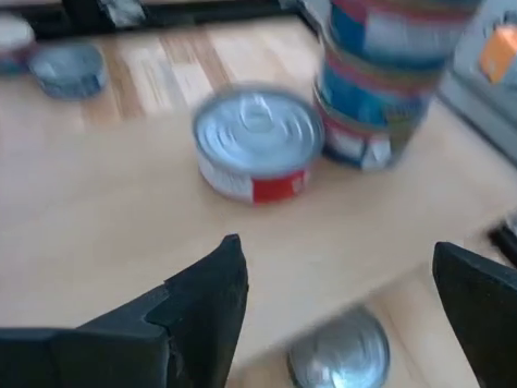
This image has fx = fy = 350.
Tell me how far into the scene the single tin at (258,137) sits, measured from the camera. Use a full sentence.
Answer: The z-distance from the camera to the single tin at (258,137) is 9.1 in.
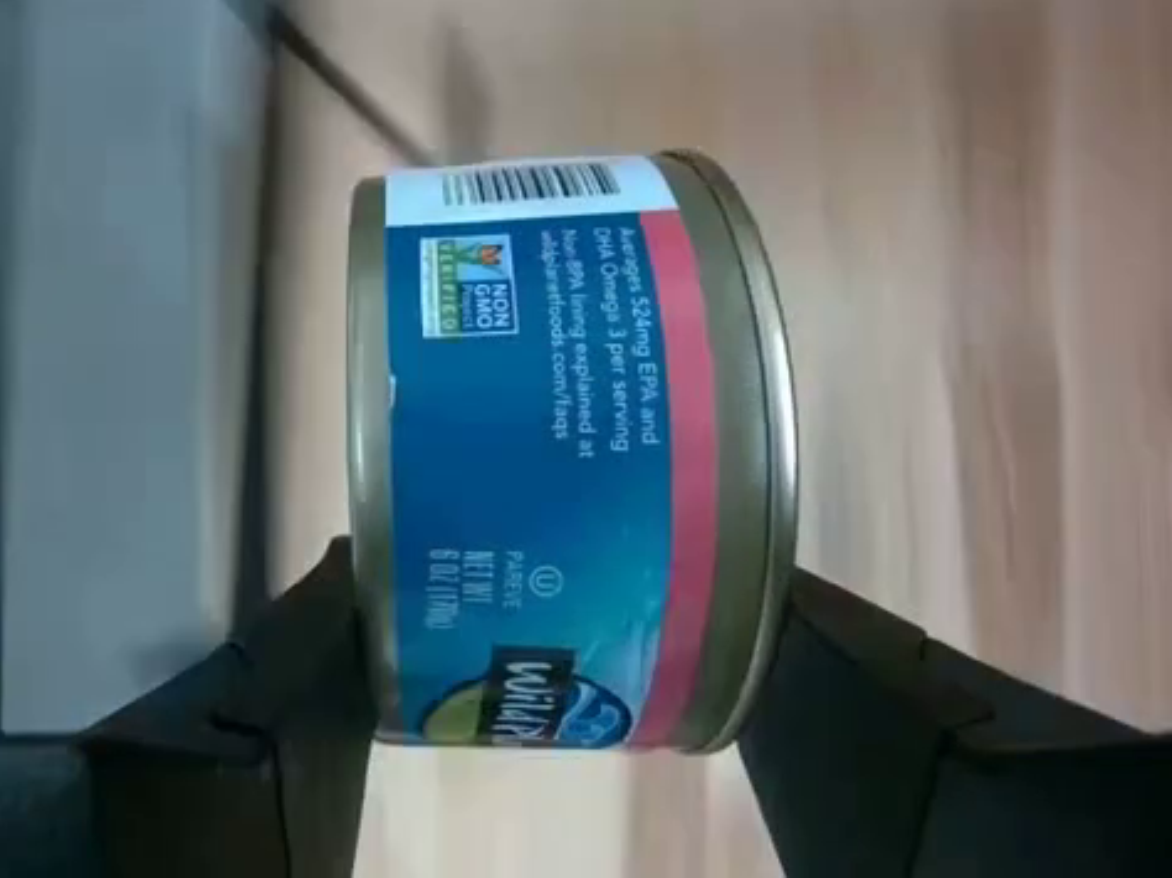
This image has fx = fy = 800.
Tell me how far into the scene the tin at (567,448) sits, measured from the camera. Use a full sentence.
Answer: The z-distance from the camera to the tin at (567,448) is 3.1 in.
